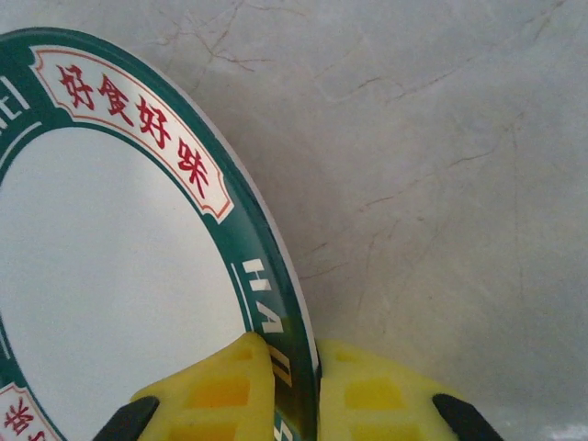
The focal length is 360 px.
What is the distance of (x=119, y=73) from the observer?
0.084 meters

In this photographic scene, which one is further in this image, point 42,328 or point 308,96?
point 42,328

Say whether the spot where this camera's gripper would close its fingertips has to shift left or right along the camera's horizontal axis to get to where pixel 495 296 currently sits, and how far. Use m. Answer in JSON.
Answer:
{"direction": "right", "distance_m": 0.043}

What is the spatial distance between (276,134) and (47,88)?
0.070m

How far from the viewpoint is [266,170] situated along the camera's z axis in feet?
0.313

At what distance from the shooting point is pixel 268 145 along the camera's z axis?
0.307ft

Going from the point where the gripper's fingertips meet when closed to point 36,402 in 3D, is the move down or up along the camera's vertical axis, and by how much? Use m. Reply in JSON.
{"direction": "down", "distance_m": 0.040}

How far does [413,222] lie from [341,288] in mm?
25

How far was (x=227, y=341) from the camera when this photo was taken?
4.01 inches

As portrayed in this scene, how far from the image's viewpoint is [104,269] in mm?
121

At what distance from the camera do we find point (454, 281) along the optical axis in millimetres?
81

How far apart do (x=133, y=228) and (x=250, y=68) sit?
0.059 m

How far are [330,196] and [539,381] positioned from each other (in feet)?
0.201

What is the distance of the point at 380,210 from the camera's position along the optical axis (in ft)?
0.278

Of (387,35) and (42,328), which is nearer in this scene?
(387,35)

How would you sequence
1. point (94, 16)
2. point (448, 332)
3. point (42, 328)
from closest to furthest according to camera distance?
point (448, 332) → point (94, 16) → point (42, 328)

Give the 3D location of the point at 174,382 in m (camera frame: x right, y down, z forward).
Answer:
(-0.022, 0.031, 0.068)

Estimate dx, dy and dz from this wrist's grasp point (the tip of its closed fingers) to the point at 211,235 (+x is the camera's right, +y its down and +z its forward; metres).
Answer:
(-0.022, -0.031, 0.001)

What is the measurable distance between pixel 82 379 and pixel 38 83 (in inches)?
4.19

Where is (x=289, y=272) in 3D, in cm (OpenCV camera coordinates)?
(0.0, 1.1, 7.6)

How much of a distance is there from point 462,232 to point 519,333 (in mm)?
25

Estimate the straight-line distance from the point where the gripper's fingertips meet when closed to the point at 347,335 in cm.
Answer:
1.5

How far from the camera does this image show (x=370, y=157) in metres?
0.083

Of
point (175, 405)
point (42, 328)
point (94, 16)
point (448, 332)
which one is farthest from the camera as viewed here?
point (42, 328)

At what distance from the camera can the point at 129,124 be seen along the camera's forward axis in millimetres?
95

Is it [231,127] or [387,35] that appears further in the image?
[231,127]

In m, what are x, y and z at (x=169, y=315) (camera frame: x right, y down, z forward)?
(-0.037, 0.029, 0.111)
